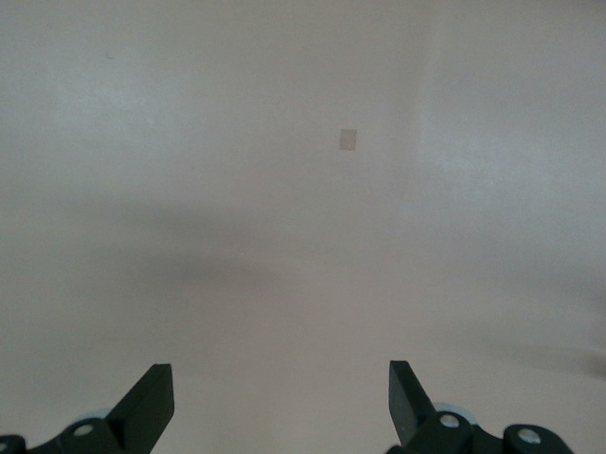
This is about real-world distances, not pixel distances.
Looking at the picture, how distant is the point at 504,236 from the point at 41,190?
713mm

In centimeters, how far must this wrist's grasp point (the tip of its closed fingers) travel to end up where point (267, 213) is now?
40.4

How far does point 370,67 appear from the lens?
1.703 feet

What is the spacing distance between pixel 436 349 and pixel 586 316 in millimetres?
228

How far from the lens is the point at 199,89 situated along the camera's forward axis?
1.760 feet

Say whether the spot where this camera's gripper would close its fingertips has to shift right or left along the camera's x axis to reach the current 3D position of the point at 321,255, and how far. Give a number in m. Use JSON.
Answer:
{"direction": "right", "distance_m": 0.034}

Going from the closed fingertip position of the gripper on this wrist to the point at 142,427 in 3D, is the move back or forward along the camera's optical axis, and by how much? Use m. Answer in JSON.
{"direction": "back", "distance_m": 0.042}

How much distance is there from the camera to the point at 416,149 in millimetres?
531

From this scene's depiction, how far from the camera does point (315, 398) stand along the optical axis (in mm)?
591

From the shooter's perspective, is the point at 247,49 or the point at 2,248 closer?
the point at 247,49

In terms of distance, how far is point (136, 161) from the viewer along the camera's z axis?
21.87 inches

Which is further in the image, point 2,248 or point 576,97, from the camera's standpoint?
point 2,248

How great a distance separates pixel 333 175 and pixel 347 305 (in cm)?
19.9

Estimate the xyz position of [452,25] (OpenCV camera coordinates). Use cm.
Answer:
(20.3, -28.7, 50.5)

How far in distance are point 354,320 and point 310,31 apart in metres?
0.431

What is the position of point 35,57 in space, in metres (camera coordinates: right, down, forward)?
(-0.403, -0.259, 0.543)

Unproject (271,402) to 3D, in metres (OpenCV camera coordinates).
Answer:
(-0.057, 0.280, 0.596)

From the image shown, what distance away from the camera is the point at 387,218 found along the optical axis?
1.793 feet

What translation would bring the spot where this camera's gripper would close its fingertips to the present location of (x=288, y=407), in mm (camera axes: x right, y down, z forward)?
(-18, 225, 431)

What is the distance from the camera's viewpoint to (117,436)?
0.361 ft

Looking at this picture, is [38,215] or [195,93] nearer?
[195,93]

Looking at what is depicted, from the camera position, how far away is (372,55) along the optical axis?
517mm

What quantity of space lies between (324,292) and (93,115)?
442mm

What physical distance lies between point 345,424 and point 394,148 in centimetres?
44.3

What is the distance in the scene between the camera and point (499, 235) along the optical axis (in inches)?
21.29
